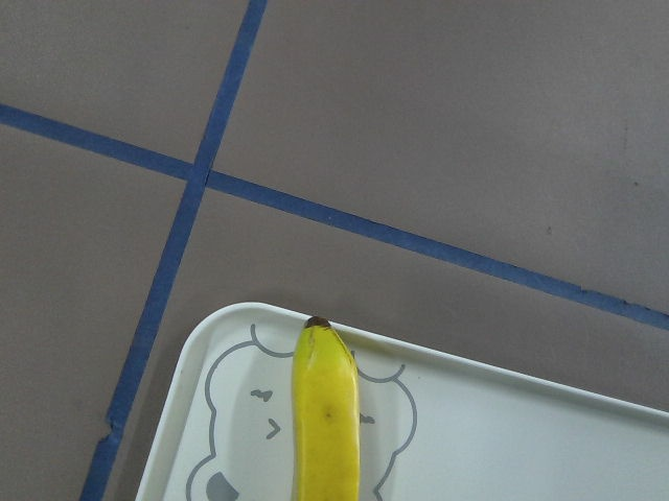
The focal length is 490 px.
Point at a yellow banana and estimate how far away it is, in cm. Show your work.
Pixel: (326, 407)
Opposite edges: (293, 409), (358, 409)
Size in pixels = 358 - 293 = 65 px
Actual size ≈ 2.9 cm
Depth = focal length × actual size / size in pixels = 490 × 2.9 / 65 = 21.9 cm
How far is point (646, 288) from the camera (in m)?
0.302
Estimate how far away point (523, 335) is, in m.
0.283
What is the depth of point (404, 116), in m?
0.287
